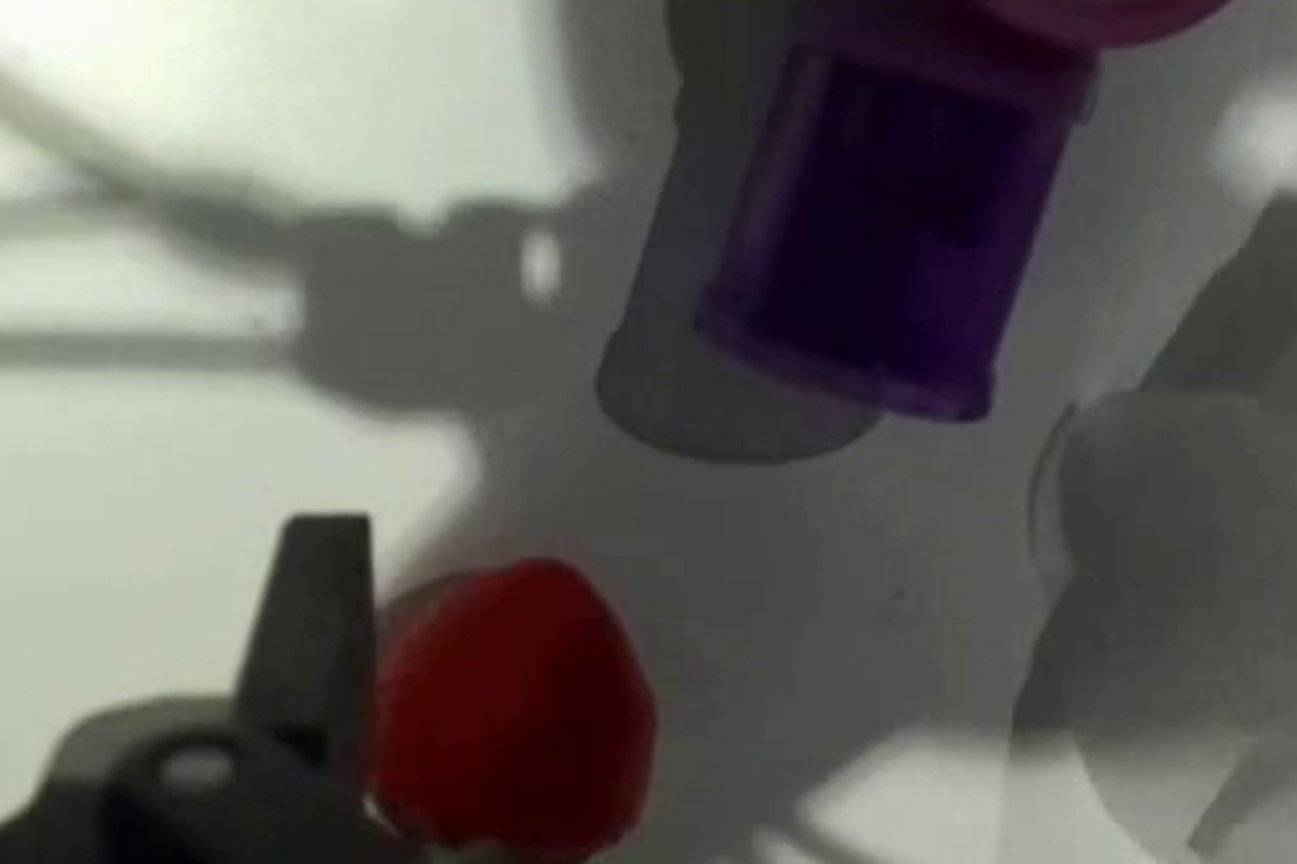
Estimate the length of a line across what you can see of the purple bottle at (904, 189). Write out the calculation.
True span ≈ 4.1 cm
Endpoints: (760, 141), (1035, 234)
Span in pixels = √((1035 - 760)² + (234 - 141)²) = 290 px
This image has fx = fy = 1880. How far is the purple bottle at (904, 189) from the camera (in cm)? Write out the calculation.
Distance = focal length × true span / span in pixels = 1880 × 4.1 / 290 = 26.6 cm
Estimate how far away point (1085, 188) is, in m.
0.307
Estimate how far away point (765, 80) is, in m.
0.298
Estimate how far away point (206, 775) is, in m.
0.114
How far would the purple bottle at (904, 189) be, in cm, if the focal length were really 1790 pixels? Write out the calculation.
Distance = focal length × true span / span in pixels = 1790 × 4.1 / 290 = 25.3 cm
